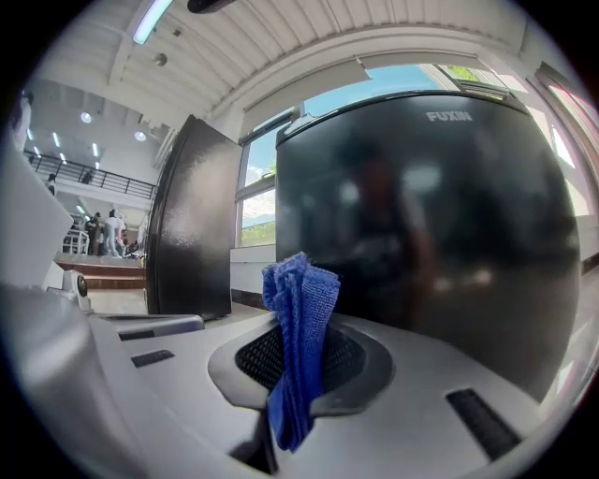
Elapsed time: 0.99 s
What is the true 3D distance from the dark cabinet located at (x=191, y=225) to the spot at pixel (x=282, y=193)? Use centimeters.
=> I'd say 63.5 centimeters.
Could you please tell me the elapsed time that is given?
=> The elapsed time given is 0.99 s.
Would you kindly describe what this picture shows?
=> A fisheye view shows a gripper holding a blue cloth in front of a large, dark, glossy appliance marked FUXIN, with windows behind it and people in the background on the left.
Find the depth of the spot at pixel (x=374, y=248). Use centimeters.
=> 10.7 centimeters.
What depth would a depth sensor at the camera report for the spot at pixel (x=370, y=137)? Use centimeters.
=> About 11.2 centimeters.
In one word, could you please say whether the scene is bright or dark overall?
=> Bright
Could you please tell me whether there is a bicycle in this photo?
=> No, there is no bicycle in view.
